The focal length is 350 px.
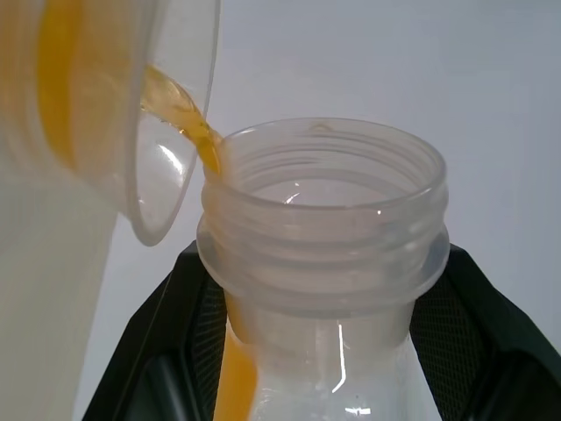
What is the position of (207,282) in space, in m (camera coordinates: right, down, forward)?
(-0.014, 0.014, 0.068)

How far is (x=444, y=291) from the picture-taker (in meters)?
0.070

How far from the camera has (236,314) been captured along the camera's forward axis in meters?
0.076

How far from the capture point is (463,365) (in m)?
0.065

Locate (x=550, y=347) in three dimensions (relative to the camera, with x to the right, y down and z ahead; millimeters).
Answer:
(47, 24, 59)

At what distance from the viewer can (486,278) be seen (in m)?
0.069

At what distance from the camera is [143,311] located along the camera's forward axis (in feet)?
0.214

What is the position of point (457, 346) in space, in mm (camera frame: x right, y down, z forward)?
(36, 27, 67)

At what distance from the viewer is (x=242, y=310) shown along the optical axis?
0.073m

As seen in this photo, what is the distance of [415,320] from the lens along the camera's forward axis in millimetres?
80

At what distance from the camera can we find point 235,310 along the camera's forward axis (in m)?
0.075

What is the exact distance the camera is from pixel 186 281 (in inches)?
2.70

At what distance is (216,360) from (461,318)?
51 millimetres
